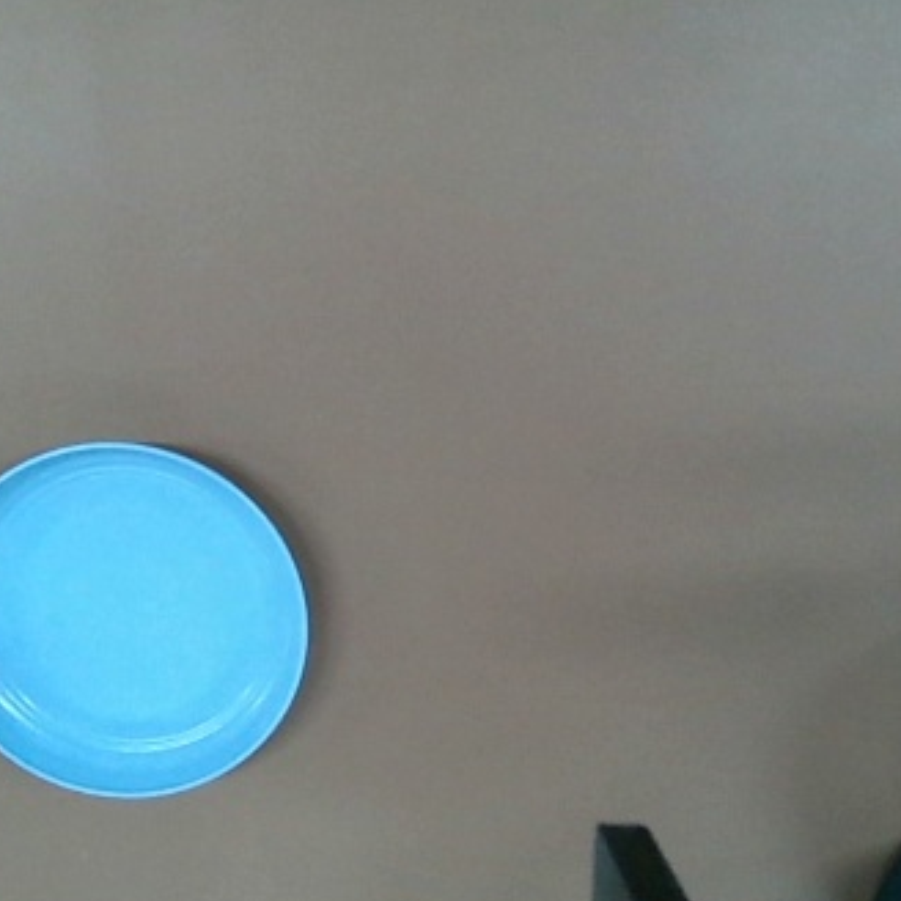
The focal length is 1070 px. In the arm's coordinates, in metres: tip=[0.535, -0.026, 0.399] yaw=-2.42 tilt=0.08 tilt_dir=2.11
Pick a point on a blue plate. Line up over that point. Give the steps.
Blue plate: pixel (116, 619)
Going straight down, the gripper lands at: (344, 428)
Gap right in the picture ≈ -0.125 m
Gap up in the picture ≈ -0.104 m
Picture right, in the arm's axes = (cos(yaw), sin(yaw)) = (cos(-2.42), sin(-2.42)) = (-0.751, -0.661)
Picture up, in the arm's axes = (-sin(yaw), cos(yaw)) = (0.661, -0.751)
Move = gap right · picture right + gap up · picture up = -0.125 · (-0.751, -0.661) + (-0.104) · (0.661, -0.751) = (0.025, 0.161) m
New position = tip + move = (0.535, -0.026) + (0.025, 0.161) = (0.560, 0.135) m
Distance to move = √(0.025² + 0.161²) = 0.163 m
Lined up before the move (within 0.02 m)? 0.163 ≥ 0.02, so no
